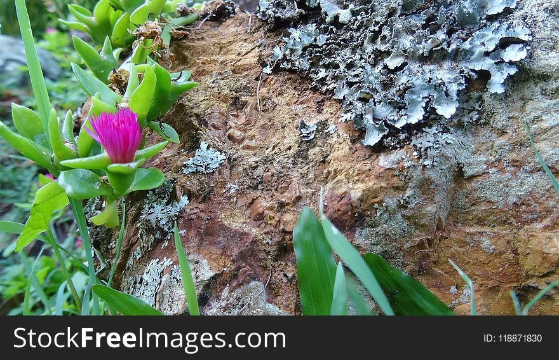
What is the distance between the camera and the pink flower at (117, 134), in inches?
5.2 in
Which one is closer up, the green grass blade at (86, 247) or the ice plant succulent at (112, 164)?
the ice plant succulent
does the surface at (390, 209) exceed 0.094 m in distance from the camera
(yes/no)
yes
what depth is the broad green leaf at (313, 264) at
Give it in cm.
13.9 cm
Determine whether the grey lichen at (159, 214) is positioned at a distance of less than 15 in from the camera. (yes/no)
yes
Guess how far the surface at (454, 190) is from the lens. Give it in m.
0.159 m
